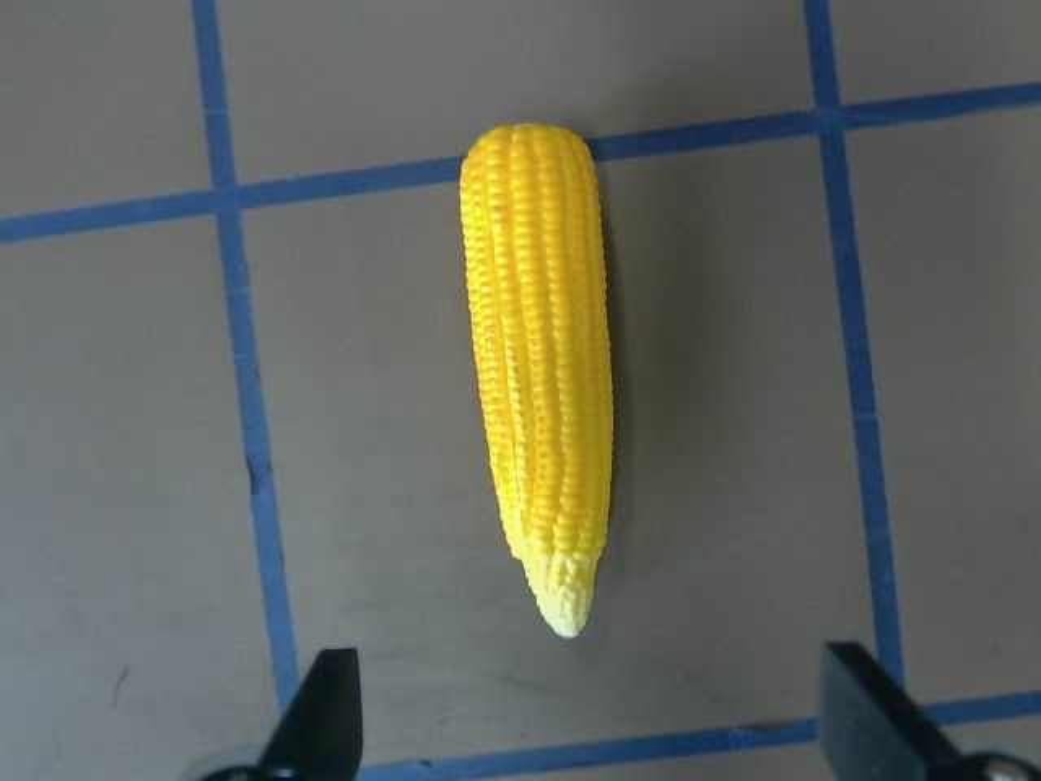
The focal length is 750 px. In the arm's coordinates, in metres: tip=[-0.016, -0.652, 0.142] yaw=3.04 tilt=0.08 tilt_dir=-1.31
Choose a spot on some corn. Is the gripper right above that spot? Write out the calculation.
Corn: pixel (529, 202)
Spot straight below the gripper: (569, 549)
Offset right in the image ≈ -0.012 m
Offset up in the image ≈ 0.119 m
Image right, in the arm's axes = (cos(yaw), sin(yaw)) = (cos(3.04), sin(3.04)) = (-0.995, 0.101)
Image up, in the arm's axes = (-sin(yaw), cos(yaw)) = (-0.101, -0.995)
Move = offset right * image right + offset up * image up = -0.012 * (-0.995, 0.101) + 0.119 * (-0.101, -0.995) = (0.000, -0.120) m
New position = tip + move = (-0.016, -0.652) + (0.000, -0.120) = (-0.016, -0.772) m
Distance to move = sqrt(0.000^2 + (-0.120)^2) = 0.120 m
Lined up (within 0.02 m)? 0.120 >= 0.02, so no
